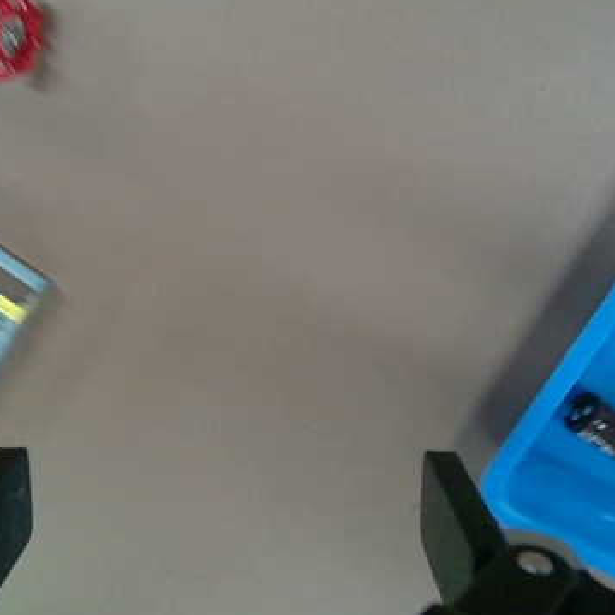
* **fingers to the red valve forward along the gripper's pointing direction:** 21.5 centimetres
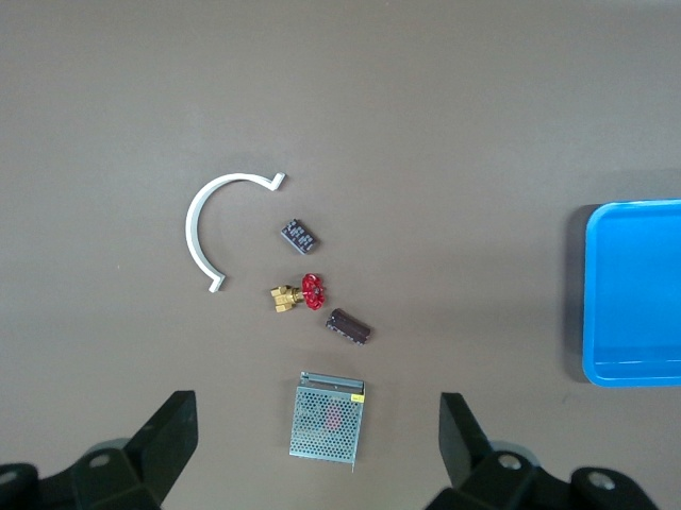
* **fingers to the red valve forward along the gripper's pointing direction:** 40.8 centimetres
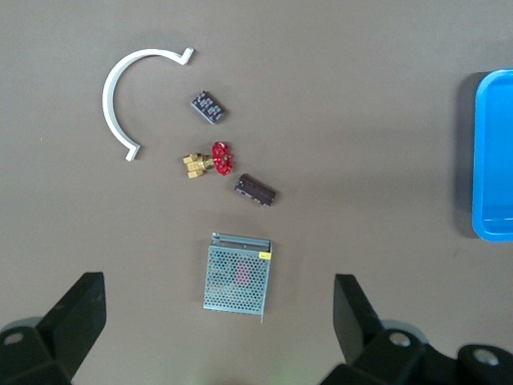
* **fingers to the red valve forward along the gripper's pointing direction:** 42.1 centimetres
